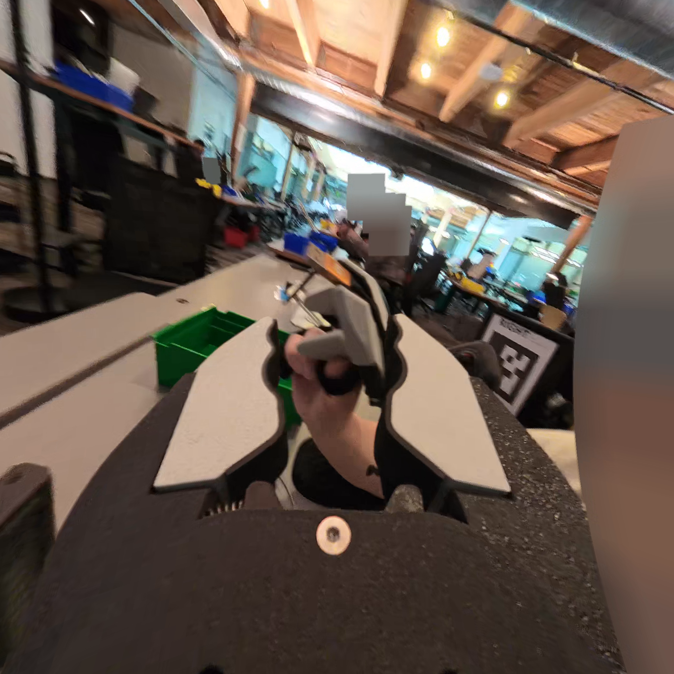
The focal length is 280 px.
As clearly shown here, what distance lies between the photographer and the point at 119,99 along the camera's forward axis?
5.757 feet

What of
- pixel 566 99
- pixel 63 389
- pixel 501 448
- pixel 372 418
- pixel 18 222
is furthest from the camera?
pixel 566 99

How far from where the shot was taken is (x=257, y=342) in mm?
105

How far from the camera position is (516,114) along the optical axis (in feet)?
15.29

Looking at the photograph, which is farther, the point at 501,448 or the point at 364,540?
the point at 501,448

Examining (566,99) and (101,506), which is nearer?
(101,506)

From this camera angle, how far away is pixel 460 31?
11.170ft

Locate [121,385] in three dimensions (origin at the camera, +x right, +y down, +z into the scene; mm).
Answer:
(-380, 85, 498)

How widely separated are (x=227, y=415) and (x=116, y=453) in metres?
0.03

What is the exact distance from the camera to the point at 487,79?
11.002 feet

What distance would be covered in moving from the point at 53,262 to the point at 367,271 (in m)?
2.45

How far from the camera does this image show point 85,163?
220.8cm

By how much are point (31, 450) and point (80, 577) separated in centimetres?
47.5

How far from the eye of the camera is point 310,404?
281mm

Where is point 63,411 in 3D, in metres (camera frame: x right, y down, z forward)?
(-0.405, 0.111, 0.419)

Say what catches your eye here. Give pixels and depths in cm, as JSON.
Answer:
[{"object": "table", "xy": [73, 364], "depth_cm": 50.1}]

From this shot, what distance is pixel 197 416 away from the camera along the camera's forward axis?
75 mm

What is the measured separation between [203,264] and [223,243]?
341.8 cm
